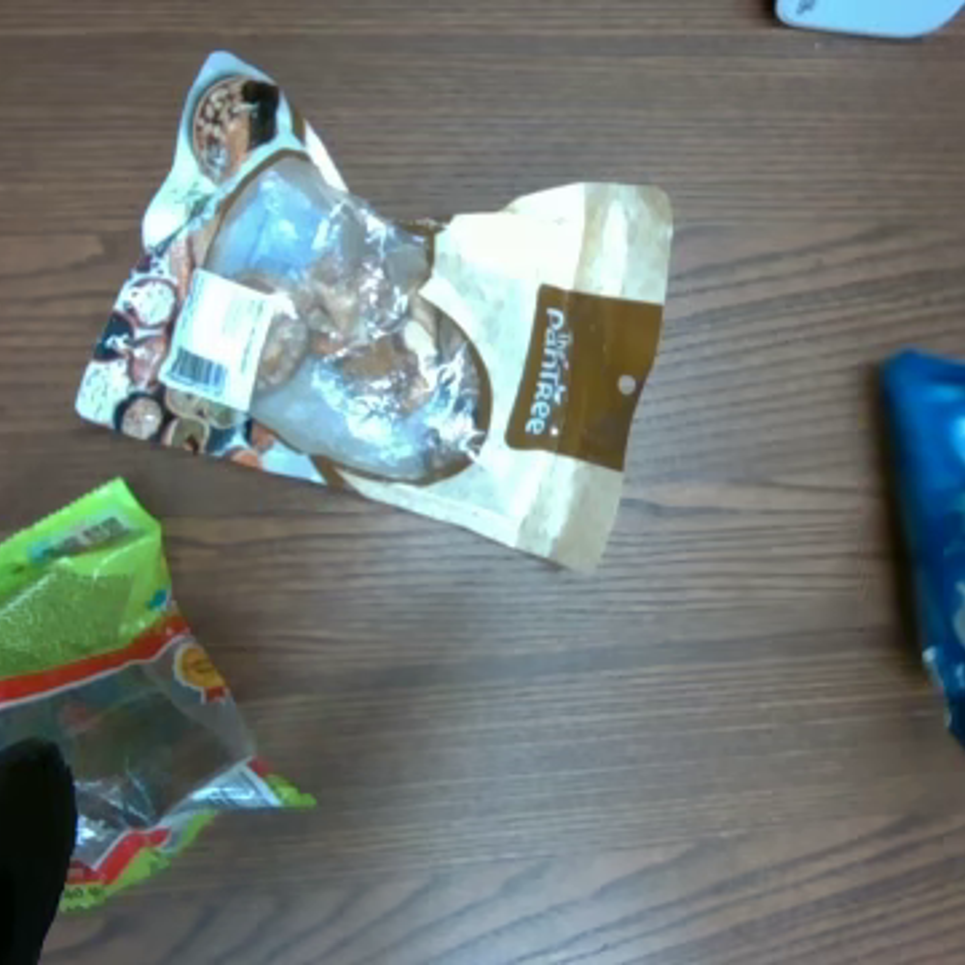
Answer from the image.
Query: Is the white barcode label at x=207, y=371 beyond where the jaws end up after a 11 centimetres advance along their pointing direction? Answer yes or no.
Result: Yes
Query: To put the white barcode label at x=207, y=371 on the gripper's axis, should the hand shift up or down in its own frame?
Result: Down
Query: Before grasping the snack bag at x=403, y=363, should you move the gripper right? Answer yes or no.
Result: No
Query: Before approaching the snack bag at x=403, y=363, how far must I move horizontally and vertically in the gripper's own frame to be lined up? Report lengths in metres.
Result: Left by 0.047 metres, down by 0.039 metres
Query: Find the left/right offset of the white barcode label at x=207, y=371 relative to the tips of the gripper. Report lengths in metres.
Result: Left by 0.123 metres
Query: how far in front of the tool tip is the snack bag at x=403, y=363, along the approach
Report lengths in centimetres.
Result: 27.0 centimetres
